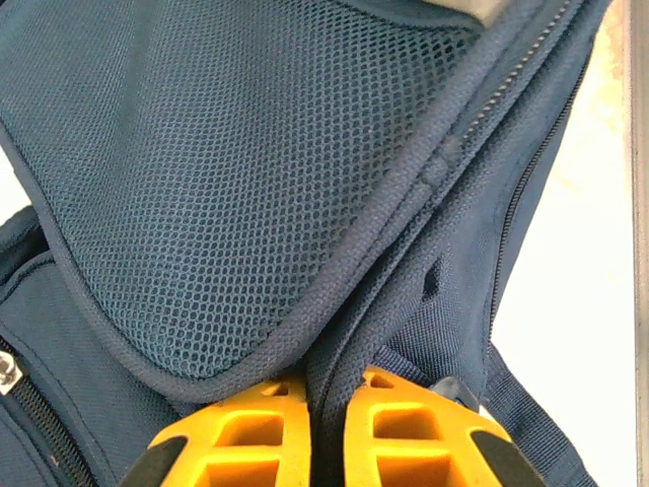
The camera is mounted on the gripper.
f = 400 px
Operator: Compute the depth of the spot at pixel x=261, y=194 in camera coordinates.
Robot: Maybe 0.094 meters.
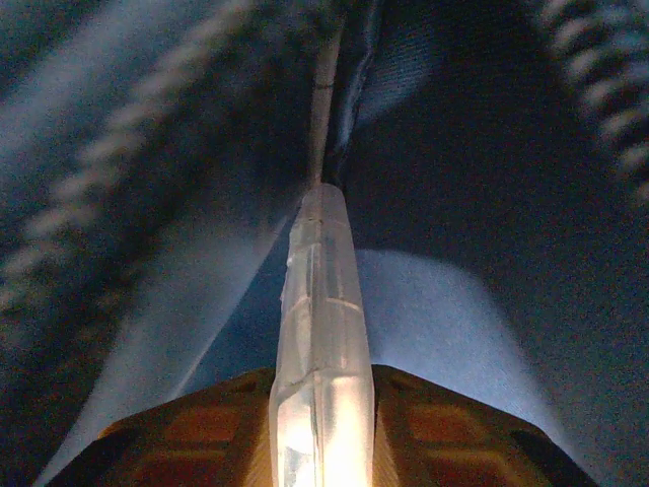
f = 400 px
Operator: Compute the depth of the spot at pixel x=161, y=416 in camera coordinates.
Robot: Maybe 0.068 meters.
